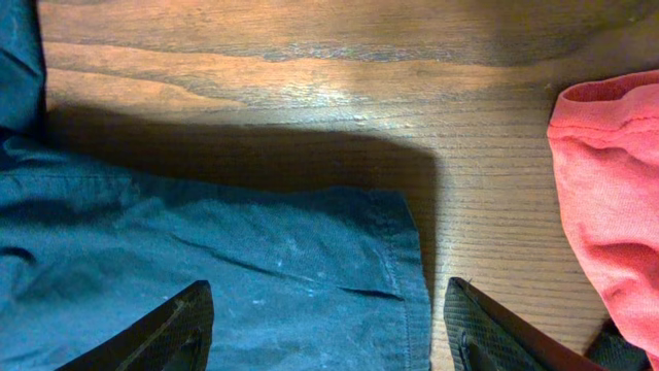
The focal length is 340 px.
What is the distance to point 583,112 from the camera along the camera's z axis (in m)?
0.124

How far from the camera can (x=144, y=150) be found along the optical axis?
18.4 cm

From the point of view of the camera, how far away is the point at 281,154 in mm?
165

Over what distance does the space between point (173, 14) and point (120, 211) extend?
10.8 cm

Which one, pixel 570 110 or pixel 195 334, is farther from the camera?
pixel 570 110

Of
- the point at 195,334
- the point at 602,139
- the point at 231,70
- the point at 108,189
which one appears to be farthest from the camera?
the point at 108,189

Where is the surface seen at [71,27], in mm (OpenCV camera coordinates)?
(-127, -78, 164)

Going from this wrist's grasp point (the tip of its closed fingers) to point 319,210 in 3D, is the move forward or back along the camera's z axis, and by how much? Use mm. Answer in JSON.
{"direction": "forward", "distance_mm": 65}

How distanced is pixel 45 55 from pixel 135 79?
0.054 meters

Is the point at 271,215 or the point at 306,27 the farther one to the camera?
the point at 271,215

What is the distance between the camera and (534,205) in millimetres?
146

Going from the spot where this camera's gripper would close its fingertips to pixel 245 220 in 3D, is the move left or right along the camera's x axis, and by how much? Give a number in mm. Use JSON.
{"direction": "left", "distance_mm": 40}

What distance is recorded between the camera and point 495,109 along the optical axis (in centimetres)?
13.5

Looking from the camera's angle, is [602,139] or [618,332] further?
[618,332]

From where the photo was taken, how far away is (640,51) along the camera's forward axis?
11.7 cm

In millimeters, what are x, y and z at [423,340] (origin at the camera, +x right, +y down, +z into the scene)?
(53, 86, 182)

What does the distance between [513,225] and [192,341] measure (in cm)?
13.9

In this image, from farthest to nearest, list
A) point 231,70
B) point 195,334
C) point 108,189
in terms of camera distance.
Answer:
1. point 108,189
2. point 231,70
3. point 195,334

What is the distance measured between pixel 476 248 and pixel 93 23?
216mm

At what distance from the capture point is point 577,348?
17.0 centimetres

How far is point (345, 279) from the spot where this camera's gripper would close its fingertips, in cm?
8.0

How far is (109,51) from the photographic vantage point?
16.5cm

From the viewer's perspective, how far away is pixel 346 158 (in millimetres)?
158

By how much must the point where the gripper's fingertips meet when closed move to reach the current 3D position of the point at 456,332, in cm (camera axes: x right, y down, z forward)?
(3.4, 0.4, -0.8)

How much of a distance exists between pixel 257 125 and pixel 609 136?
14.4 centimetres

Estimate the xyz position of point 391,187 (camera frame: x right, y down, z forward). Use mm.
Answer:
(31, 1, 159)

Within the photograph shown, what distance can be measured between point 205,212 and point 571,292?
18.4 cm
